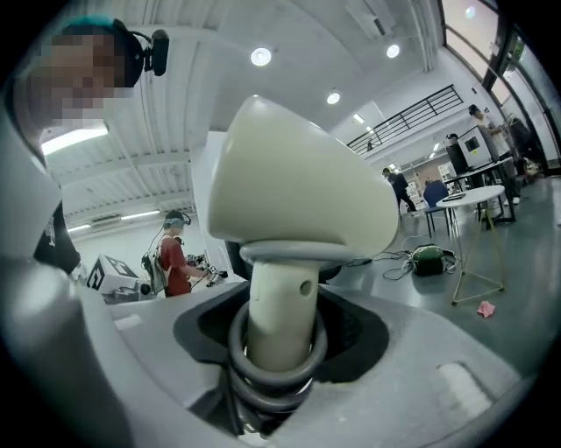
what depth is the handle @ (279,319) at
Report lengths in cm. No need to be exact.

7 centimeters

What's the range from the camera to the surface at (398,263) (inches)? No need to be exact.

48 inches

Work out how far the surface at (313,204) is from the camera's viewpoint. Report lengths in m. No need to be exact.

0.07 meters

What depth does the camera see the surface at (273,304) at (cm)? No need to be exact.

7 centimeters

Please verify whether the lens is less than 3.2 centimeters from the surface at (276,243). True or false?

False

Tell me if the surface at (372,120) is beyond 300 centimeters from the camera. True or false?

True

